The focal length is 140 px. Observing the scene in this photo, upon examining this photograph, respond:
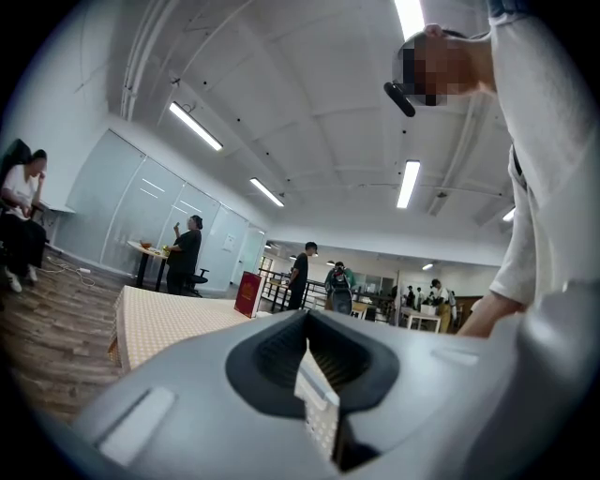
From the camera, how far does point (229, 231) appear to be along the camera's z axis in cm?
368.2

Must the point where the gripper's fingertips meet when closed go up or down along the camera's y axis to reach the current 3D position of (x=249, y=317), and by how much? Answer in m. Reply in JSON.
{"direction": "down", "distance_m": 0.445}

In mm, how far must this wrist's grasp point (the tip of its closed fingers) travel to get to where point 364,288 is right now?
5110

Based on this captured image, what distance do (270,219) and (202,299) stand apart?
444.3cm

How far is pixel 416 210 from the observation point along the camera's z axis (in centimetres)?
324.7

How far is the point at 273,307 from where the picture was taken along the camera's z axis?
3.239m

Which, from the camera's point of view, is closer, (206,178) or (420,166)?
(420,166)

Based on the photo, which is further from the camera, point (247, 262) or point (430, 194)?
point (247, 262)

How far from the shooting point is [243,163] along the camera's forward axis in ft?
11.446

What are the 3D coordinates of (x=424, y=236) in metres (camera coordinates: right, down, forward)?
(3.143, -0.058, 3.000)

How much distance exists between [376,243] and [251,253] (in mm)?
3863

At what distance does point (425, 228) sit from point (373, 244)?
1487 millimetres

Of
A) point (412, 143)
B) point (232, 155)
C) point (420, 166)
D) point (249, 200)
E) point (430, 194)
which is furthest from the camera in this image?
point (249, 200)

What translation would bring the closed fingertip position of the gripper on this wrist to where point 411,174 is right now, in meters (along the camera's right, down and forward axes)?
(1.568, -0.988, 1.547)

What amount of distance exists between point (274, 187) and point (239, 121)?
2223 mm

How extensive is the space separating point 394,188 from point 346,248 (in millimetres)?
2027

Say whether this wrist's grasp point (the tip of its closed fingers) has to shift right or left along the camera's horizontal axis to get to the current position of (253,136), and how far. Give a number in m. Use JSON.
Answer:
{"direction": "left", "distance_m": 1.107}

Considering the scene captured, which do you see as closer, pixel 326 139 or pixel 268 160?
pixel 326 139

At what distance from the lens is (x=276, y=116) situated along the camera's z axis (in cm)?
216.9

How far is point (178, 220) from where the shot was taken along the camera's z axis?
8.199 feet

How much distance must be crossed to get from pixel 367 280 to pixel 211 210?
17.007 feet

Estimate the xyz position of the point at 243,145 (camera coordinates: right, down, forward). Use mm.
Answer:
(-1306, -2057, 2653)

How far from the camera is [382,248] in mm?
3390

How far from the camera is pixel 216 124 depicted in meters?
2.233

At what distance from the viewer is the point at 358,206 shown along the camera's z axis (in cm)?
399.9

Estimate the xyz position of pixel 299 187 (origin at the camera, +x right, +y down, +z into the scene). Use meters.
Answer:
(-0.095, -1.601, 4.198)

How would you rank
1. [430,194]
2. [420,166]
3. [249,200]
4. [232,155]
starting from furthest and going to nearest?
[249,200] > [232,155] > [430,194] > [420,166]
